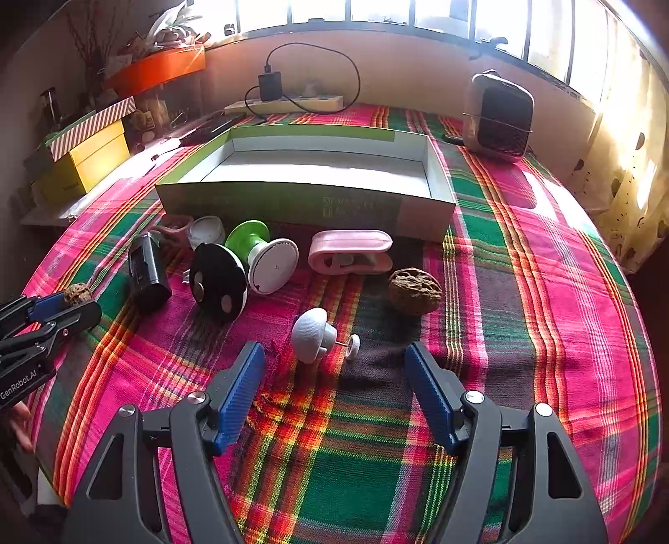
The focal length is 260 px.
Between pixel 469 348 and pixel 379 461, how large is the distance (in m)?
0.076

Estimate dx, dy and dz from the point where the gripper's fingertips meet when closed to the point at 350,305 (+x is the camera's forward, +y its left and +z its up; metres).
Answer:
(0.013, -0.009, 0.023)

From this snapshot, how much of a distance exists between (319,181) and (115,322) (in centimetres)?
20.9

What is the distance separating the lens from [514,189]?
0.815 ft

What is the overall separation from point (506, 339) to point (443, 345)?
4.3 cm

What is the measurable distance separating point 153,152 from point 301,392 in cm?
50.5

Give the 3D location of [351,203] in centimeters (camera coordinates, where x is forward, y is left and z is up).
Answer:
(16.5, -1.2, 5.1)

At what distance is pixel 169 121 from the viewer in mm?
436

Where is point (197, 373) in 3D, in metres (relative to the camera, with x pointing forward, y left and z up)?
(0.114, 0.069, -0.048)

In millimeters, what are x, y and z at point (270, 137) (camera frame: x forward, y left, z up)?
(271, 75, 173)

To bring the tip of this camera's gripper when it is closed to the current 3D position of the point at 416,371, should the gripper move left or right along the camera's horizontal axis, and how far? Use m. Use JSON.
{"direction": "right", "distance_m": 0.033}

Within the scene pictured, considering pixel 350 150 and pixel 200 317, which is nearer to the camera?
pixel 200 317

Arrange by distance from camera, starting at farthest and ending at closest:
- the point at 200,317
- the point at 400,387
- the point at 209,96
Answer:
the point at 209,96, the point at 200,317, the point at 400,387

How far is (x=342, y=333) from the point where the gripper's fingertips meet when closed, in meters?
0.010

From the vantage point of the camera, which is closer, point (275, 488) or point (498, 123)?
point (275, 488)

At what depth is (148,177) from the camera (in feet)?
0.910

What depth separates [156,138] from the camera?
0.429m

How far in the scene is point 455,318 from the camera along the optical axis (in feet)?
0.445

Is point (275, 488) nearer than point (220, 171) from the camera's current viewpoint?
Yes

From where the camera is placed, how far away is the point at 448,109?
45.6cm

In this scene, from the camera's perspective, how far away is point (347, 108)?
45.2 centimetres

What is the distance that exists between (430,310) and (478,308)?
4.3cm

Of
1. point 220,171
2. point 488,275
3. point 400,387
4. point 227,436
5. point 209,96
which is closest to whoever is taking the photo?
point 227,436

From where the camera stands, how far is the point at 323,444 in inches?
3.70

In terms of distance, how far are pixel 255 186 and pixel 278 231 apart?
3.7 centimetres

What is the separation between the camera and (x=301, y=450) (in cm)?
9.1

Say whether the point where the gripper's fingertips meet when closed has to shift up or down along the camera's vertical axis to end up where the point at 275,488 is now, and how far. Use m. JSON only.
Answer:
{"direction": "down", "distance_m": 0.051}
